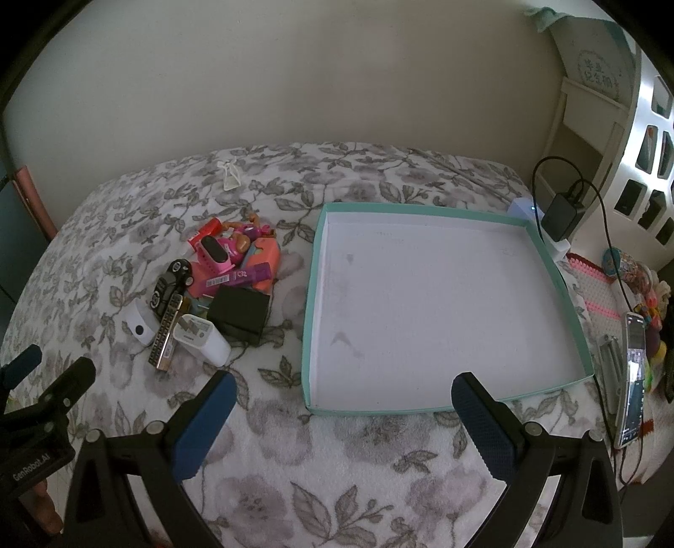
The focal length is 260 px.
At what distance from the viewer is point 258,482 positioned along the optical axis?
162mm

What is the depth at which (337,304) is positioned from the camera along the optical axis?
0.831ft

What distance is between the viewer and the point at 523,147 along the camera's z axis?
16.67 inches

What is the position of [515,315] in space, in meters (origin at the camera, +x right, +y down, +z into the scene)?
(0.192, 0.020, 0.240)

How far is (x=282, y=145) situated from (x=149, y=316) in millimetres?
439

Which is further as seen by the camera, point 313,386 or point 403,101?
point 403,101

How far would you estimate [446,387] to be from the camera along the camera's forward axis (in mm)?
203

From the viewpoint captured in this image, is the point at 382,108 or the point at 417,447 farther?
the point at 382,108

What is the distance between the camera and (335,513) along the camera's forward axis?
0.149 meters

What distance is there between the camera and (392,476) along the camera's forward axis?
16.5 cm

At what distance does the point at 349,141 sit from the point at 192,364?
53.1cm

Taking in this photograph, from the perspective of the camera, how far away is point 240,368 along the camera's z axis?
22.0cm

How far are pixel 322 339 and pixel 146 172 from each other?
2.302 feet

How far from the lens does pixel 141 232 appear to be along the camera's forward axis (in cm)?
34.0

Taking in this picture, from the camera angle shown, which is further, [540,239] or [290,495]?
[540,239]

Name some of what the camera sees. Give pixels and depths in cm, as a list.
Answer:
- teal tray [314,295]: 23.3 cm

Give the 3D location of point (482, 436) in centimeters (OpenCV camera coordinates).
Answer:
(5.0, 4.9, 7.2)

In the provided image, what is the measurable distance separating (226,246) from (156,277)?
0.421ft
